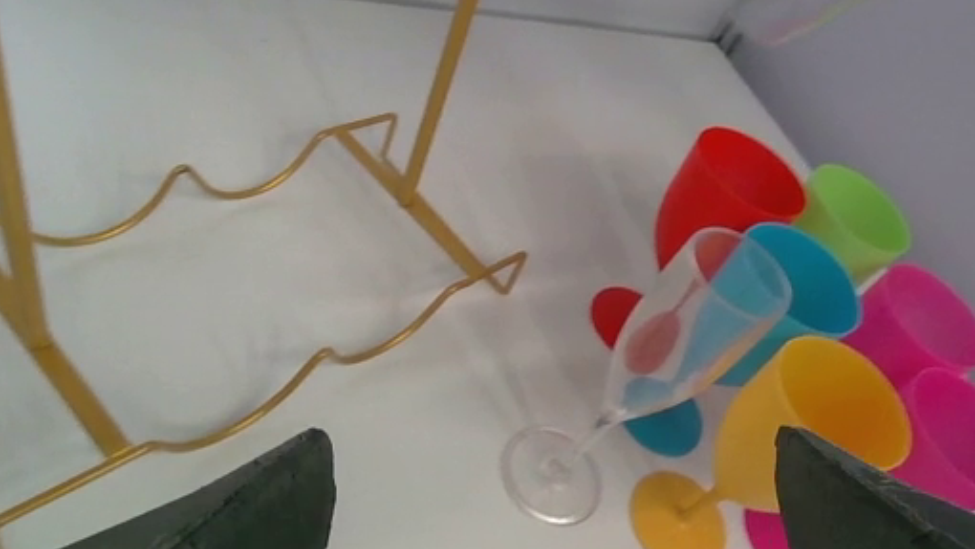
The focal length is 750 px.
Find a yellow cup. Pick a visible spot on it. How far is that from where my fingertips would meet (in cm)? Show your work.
Where the fingertips would meet: at (552, 450), depth ≈ 14.9 cm
Yellow cup: at (819, 385), depth ≈ 41.7 cm
Ahead = object depth - fingertip depth = 41.7 - 14.9 = 26.8 cm
Right of the fingertips ≈ 14.5 cm
Down from the fingertips ≈ -0.3 cm
Straight-line distance = √(ahead² + right² + down²) = √(26.8² + 14.5² + (-0.3)²) = 30.5 cm
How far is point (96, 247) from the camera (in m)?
0.434
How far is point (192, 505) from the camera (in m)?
0.103
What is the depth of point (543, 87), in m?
0.735
